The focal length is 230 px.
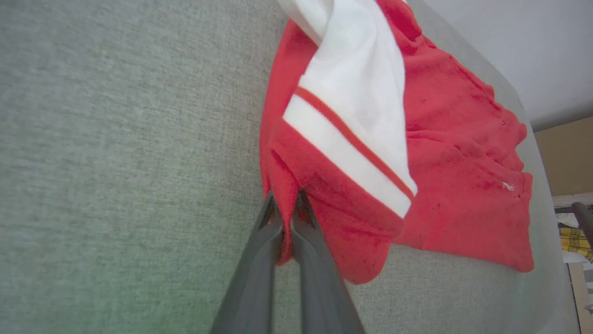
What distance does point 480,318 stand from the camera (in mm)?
205

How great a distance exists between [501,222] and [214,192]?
291 mm

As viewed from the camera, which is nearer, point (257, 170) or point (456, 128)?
point (257, 170)

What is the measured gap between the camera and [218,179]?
0.348 ft

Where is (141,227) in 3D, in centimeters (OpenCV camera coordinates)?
(-6.1, 2.6, 9.0)

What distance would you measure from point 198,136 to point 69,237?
5.9 cm

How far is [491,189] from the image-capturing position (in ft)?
0.746

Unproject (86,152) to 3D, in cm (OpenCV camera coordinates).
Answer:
(-8.0, -0.3, 8.5)

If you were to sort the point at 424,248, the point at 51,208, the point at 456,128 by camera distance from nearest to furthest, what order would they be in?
the point at 51,208 < the point at 424,248 < the point at 456,128

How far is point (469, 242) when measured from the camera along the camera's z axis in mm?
199

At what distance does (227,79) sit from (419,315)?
0.202 m

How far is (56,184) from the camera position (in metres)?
0.080

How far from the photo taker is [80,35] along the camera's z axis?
0.299 feet

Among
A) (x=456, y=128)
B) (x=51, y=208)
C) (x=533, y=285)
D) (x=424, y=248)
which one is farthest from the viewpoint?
(x=533, y=285)

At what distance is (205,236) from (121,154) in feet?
0.158

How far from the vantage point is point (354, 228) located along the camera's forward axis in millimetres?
108

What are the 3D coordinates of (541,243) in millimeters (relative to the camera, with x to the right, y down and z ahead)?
(364, 122, 316)

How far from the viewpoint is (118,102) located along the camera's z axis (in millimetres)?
93

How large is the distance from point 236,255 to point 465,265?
20.5 centimetres

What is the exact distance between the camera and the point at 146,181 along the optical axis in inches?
3.66

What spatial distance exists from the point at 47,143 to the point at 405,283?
0.206 meters

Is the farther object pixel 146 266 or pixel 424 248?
pixel 424 248

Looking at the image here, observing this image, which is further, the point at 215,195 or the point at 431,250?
the point at 431,250
